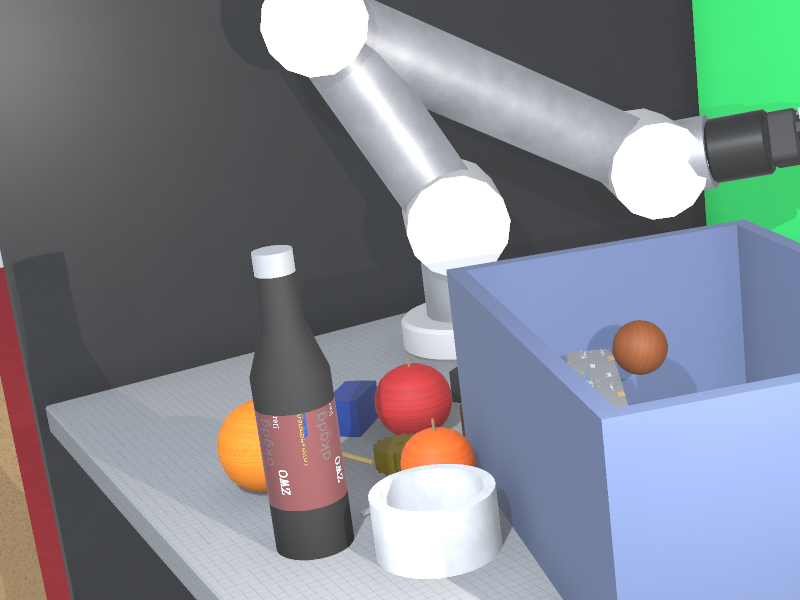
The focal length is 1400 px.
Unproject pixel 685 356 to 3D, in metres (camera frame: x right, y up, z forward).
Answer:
(0.242, -0.048, 1.184)

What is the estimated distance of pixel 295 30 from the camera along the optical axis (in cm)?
135.8

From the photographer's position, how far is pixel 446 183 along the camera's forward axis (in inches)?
55.28

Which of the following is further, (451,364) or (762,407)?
(451,364)

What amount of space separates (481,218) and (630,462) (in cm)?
65.4

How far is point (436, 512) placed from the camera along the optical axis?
38.51 inches

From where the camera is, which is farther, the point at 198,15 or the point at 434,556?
the point at 198,15

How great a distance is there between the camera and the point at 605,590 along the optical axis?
32.58 inches

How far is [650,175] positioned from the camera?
1.505 m

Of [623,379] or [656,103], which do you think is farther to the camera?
[656,103]

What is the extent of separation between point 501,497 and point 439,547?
0.109 meters

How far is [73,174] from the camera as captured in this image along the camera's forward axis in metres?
1.440

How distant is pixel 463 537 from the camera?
0.983m

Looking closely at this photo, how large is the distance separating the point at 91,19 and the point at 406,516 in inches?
27.44

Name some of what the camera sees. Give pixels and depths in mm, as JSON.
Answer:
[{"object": "block", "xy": [355, 407], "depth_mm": 1266}, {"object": "ball", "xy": [640, 347], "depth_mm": 1071}]

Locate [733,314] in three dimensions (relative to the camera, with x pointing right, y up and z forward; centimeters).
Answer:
(28.2, -1.2, 118.3)

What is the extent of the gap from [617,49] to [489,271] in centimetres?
67.6

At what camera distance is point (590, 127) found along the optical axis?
148.6 cm
